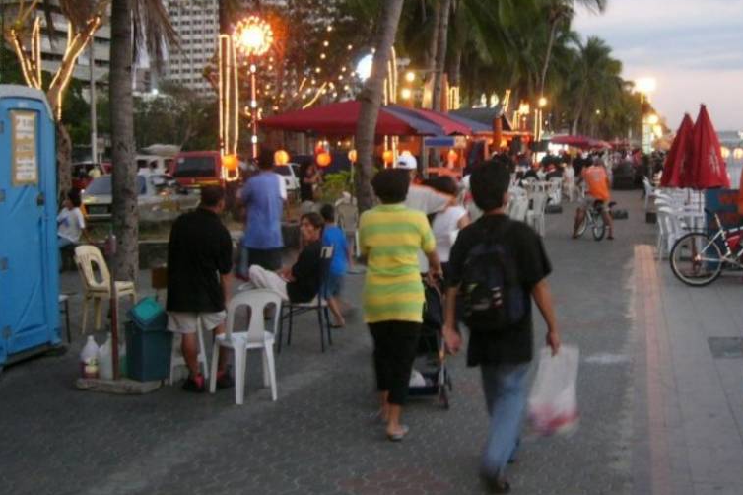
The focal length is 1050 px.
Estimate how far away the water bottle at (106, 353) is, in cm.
818.0
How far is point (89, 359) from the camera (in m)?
8.242
